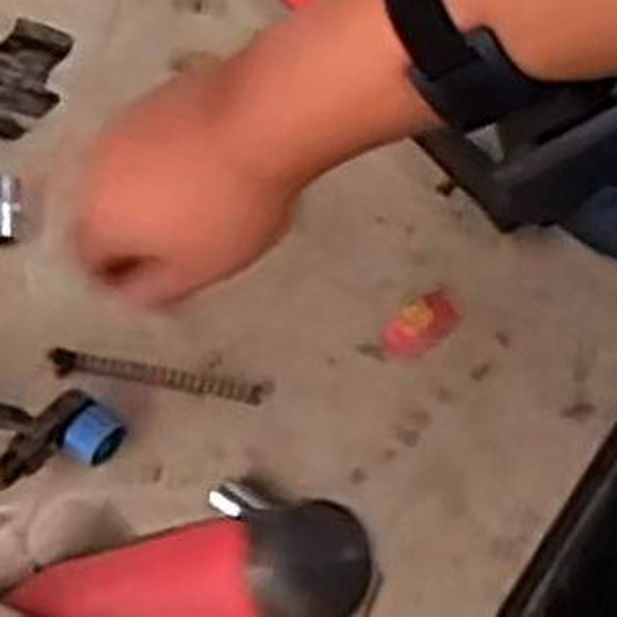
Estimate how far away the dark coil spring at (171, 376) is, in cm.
76.5
